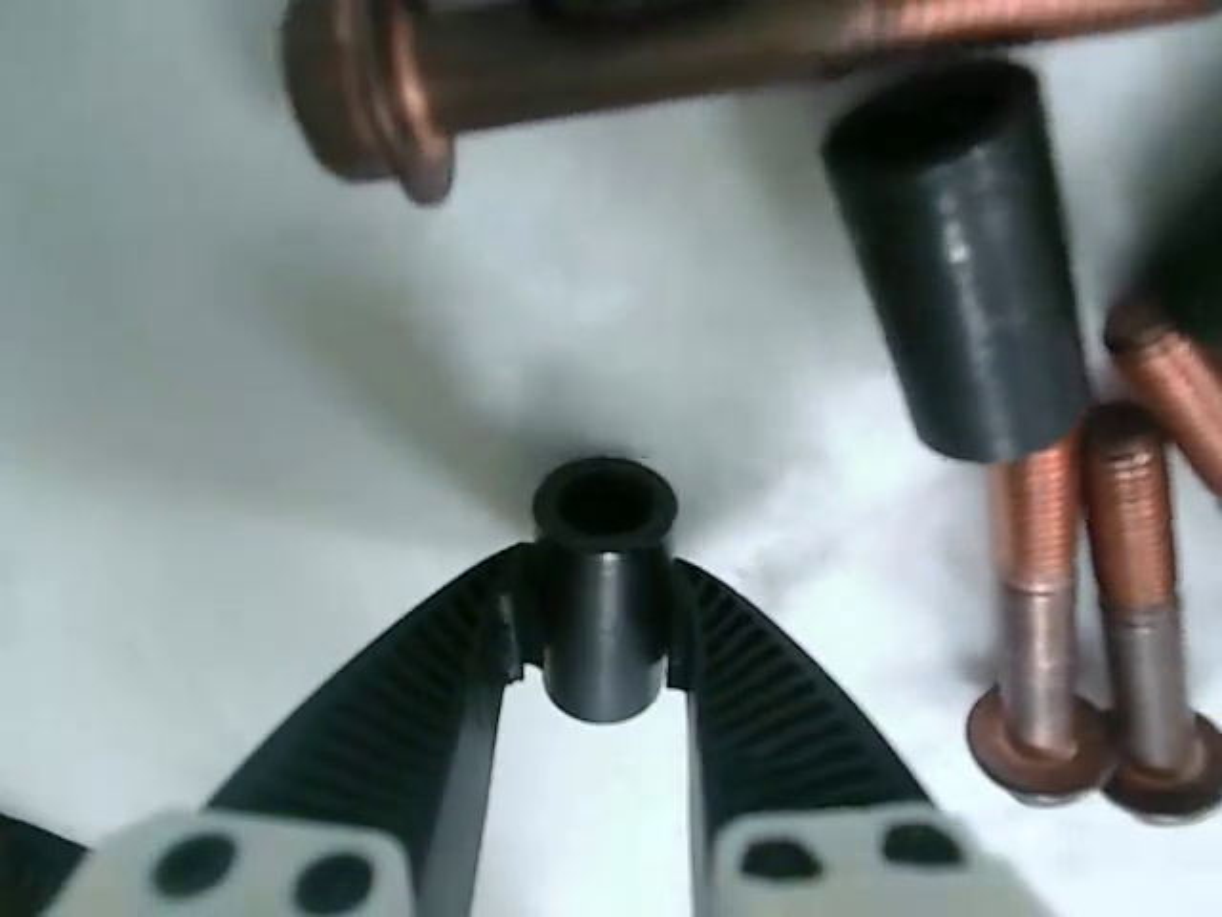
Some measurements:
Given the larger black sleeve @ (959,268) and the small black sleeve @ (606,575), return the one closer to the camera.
The larger black sleeve is nearer the lens.
